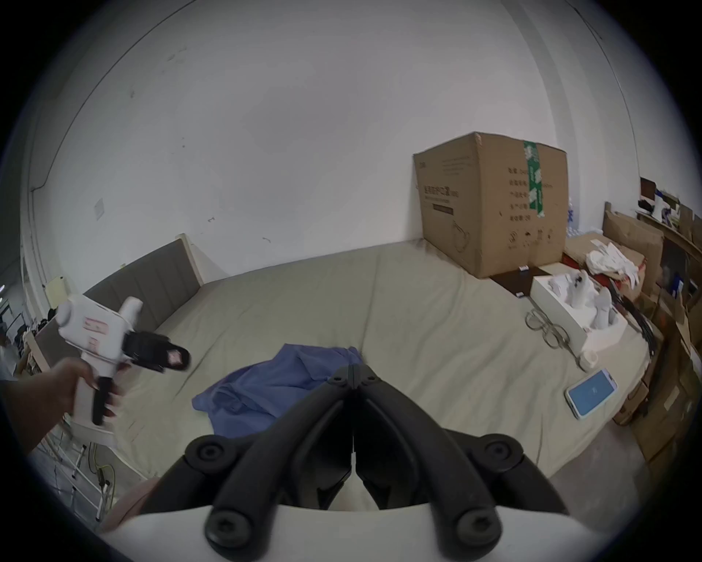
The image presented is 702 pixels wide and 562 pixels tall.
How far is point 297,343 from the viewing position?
1.710 feet

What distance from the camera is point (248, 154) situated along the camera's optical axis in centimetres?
93.4

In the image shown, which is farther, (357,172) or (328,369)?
(357,172)

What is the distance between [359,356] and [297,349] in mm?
139

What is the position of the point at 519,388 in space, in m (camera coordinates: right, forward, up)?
(0.317, 0.270, -0.200)

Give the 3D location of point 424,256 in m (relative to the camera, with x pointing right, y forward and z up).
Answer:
(0.339, 0.916, 0.114)

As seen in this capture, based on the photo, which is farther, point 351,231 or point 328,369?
point 351,231

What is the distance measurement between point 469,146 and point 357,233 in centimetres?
76.8

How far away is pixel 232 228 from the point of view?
1108mm

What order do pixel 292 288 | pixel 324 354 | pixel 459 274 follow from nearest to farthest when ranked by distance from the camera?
pixel 324 354
pixel 459 274
pixel 292 288

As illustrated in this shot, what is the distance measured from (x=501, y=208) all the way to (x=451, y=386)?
57.8cm

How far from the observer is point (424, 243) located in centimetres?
107.9

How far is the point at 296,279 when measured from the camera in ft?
3.058

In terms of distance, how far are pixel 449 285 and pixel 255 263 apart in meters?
1.093

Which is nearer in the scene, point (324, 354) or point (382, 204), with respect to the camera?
point (324, 354)

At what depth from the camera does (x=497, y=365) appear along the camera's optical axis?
335mm

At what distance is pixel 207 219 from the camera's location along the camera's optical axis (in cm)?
106.7

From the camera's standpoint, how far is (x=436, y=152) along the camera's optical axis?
734 millimetres

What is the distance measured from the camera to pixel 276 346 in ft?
1.713

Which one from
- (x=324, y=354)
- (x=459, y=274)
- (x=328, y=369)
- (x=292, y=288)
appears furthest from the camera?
(x=292, y=288)

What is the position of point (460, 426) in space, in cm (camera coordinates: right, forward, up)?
(17.8, 25.2, -23.6)

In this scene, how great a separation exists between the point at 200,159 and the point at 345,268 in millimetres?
1117

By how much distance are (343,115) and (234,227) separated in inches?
35.35
